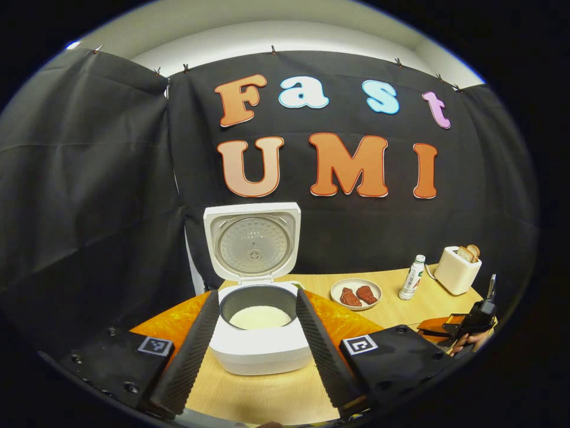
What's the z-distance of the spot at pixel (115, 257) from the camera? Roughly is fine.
It's about 48 cm away.
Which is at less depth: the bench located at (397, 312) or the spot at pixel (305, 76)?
Going with the bench located at (397, 312).
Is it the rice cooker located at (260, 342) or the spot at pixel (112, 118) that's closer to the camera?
Looks like the rice cooker located at (260, 342).
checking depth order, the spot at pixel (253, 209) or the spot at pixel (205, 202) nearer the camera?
I'd say the spot at pixel (253, 209).
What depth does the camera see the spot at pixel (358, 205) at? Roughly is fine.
I'd say 81 cm.
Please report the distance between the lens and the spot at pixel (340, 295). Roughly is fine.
62 cm or so.
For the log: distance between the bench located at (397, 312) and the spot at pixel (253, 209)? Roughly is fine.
Best guess: 60 cm.
